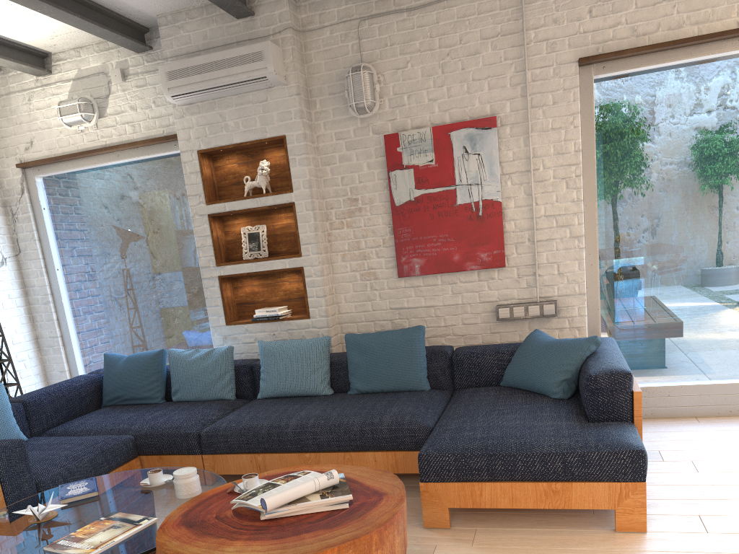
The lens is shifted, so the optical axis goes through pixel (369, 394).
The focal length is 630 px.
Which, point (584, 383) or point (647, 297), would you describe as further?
point (647, 297)

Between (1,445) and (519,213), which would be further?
(519,213)

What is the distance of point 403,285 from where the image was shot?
14.7ft

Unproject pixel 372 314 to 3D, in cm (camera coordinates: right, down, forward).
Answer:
(2, -58, 459)

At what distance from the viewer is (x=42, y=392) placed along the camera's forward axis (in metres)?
4.28

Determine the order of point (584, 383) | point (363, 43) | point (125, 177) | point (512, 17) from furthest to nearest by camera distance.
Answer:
point (125, 177)
point (363, 43)
point (512, 17)
point (584, 383)

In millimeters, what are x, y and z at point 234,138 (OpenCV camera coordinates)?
(-938, -1771, 4362)

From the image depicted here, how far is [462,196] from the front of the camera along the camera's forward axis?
13.7 ft

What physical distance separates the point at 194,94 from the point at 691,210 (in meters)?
3.31

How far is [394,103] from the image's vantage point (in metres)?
4.18

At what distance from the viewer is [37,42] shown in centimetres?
454

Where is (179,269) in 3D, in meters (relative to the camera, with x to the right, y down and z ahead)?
(-1.52, -1.00, 5.04)

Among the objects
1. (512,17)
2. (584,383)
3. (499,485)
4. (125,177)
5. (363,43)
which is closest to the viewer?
(499,485)

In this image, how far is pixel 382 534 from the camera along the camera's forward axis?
2.10 metres

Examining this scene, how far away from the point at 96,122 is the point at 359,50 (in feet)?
6.85

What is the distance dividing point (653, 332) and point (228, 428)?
2.84 meters

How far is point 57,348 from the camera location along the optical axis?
17.8ft

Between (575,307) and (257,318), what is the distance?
7.38ft

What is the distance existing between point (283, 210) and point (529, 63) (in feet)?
6.20

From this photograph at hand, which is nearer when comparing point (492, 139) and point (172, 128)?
point (492, 139)

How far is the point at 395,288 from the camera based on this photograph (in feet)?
14.7

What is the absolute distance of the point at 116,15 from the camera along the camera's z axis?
4.17 metres

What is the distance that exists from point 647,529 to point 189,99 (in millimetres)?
3868
